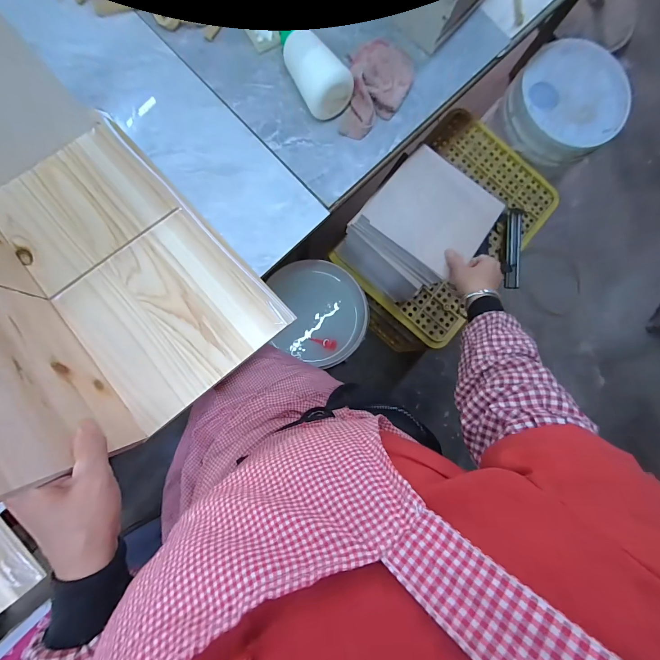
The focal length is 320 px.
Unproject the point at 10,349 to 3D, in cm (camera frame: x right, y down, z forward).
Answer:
(-27.9, 1.7, 28.4)

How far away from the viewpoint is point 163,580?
0.23m

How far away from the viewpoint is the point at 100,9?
0.44m

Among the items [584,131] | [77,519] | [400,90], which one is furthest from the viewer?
[584,131]

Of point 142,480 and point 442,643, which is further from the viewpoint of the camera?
point 142,480

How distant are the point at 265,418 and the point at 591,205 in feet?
4.95

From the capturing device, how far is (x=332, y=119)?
1.494 feet

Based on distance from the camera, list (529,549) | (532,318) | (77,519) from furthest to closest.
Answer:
(532,318) > (77,519) > (529,549)

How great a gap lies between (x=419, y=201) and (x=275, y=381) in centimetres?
41.6

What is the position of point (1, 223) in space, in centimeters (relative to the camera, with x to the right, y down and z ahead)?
(-39.4, -12.7, 38.9)

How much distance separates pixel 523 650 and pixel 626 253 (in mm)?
1574

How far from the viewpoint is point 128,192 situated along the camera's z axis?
15.91 inches

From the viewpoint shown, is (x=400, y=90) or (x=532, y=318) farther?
(x=532, y=318)

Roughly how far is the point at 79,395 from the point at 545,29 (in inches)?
67.08

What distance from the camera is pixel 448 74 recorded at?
0.48 metres

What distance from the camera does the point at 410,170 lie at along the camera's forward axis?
1.985 feet

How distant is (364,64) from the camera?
441 millimetres

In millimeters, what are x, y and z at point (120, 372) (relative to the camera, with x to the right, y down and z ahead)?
(-249, 51, 386)

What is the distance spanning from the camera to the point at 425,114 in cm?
47.7

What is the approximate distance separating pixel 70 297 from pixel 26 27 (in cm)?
37.0

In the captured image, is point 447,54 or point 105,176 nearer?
point 105,176

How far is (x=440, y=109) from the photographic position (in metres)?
0.49

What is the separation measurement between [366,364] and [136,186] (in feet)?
2.83
